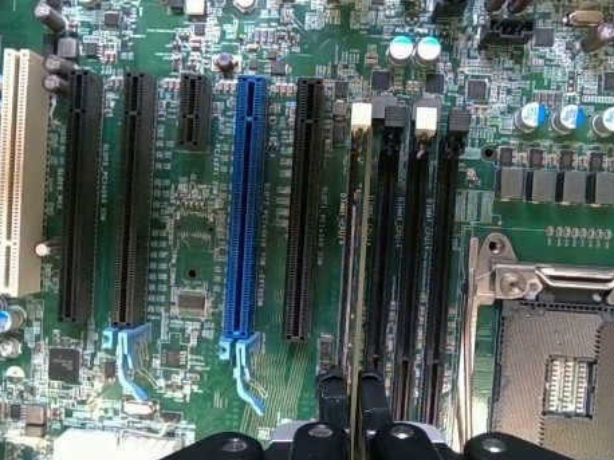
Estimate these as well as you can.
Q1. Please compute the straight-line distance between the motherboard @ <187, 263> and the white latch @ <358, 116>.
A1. 3.2 in

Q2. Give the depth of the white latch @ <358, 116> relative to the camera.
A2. 6.7 in

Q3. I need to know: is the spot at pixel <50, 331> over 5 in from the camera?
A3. Yes

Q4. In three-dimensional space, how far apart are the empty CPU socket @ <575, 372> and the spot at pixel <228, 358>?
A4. 4.7 in

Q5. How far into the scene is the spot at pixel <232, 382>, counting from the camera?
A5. 7.5 in

